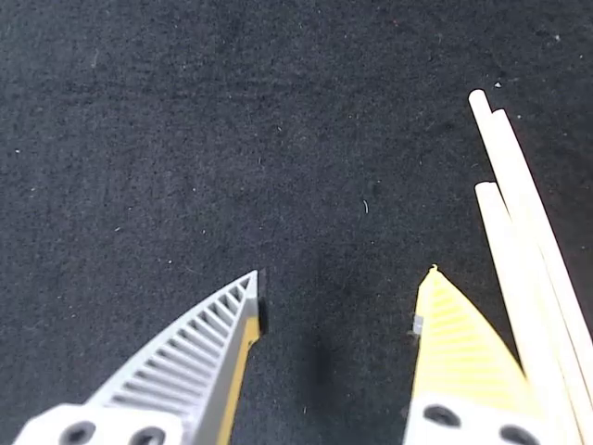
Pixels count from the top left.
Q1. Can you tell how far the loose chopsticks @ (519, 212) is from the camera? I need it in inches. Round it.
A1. 6 inches

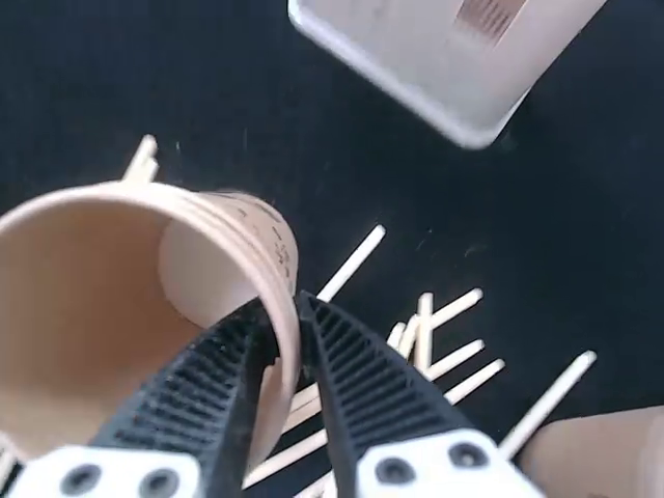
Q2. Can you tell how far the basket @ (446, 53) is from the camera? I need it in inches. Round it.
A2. 9 inches

